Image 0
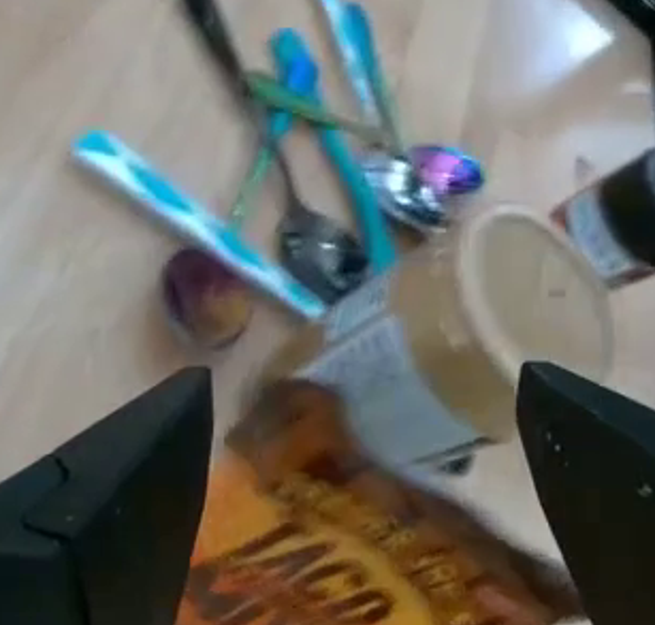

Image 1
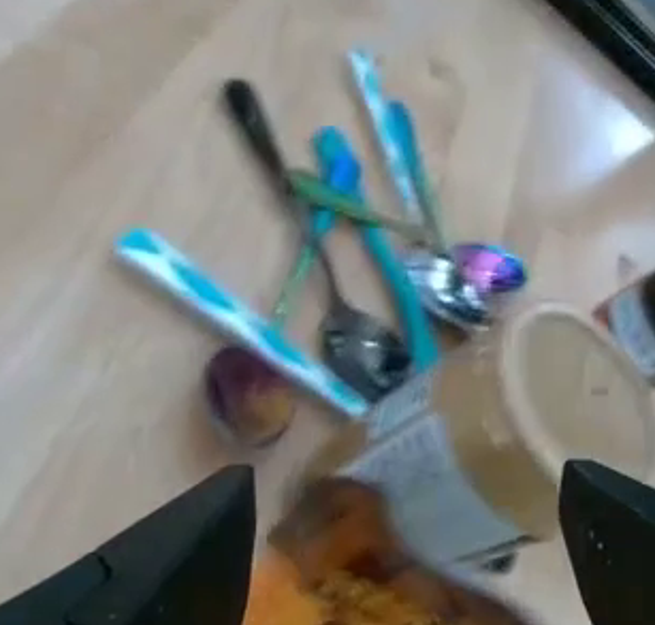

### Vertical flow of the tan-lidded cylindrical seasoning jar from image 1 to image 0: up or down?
Up.

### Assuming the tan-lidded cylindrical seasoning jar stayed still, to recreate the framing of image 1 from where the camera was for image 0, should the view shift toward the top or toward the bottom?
Toward the top.

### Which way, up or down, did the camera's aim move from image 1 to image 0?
Down.

